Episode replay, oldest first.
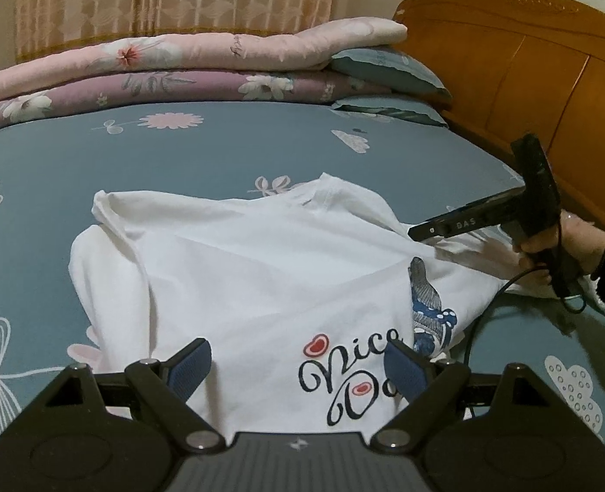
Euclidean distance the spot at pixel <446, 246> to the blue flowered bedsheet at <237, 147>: 383 millimetres
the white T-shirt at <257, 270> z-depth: 265 millimetres
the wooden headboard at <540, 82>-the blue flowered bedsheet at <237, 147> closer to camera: The blue flowered bedsheet
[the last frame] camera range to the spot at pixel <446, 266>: 260 millimetres
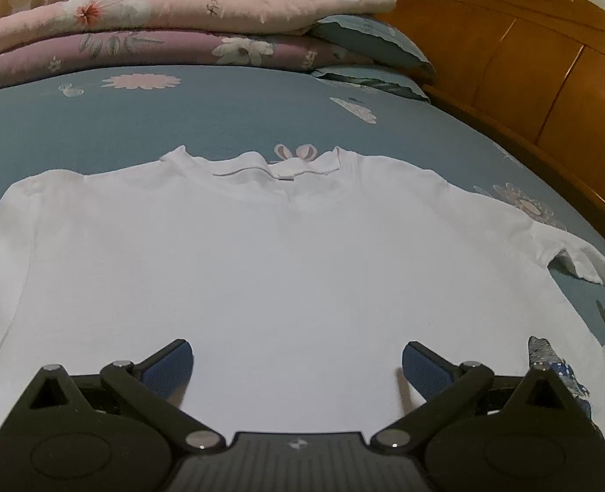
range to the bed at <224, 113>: 404 millimetres
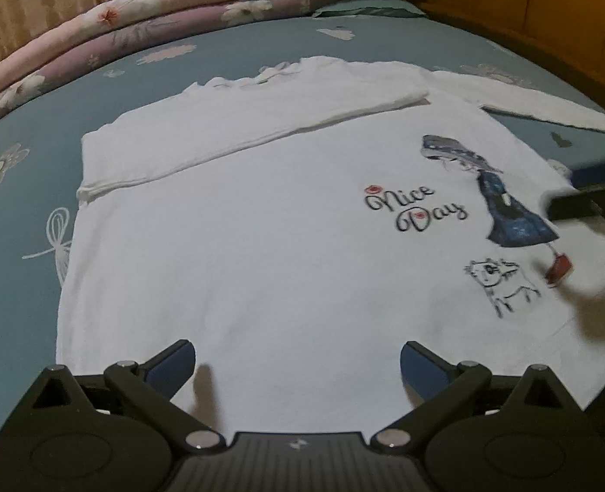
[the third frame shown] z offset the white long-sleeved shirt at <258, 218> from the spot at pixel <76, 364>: 75 millimetres
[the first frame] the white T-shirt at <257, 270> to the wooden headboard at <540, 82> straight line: 982 millimetres
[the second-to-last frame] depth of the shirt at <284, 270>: 194 millimetres
